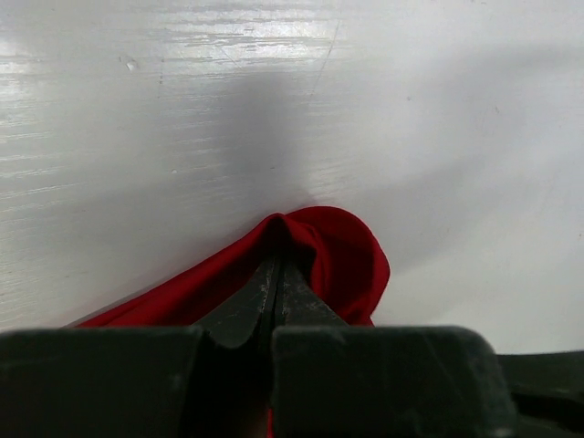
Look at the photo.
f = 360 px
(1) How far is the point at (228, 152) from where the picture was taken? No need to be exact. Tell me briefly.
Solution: The camera is separated from the point at (228, 152) by 12cm.
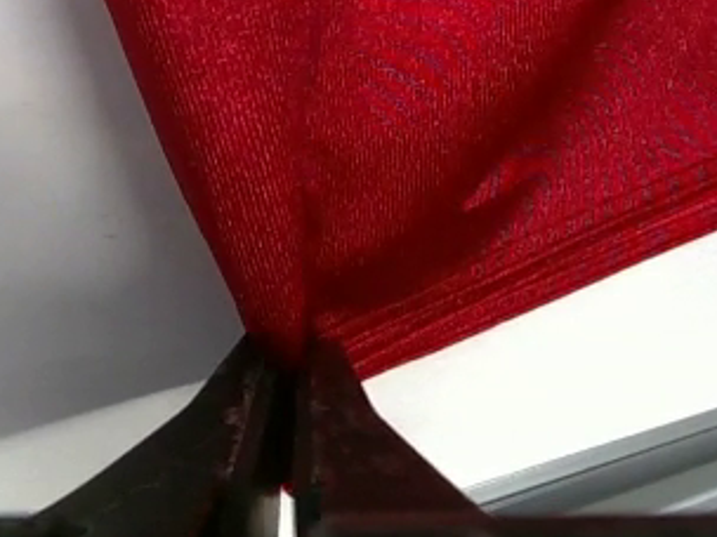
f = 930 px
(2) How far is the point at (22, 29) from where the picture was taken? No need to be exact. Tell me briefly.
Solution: The camera is separated from the point at (22, 29) by 10cm.
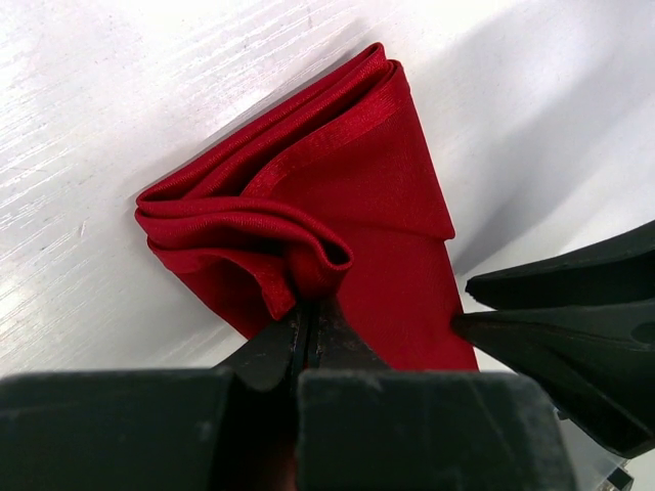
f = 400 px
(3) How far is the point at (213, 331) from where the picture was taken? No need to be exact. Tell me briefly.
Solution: The camera is separated from the point at (213, 331) by 15cm.
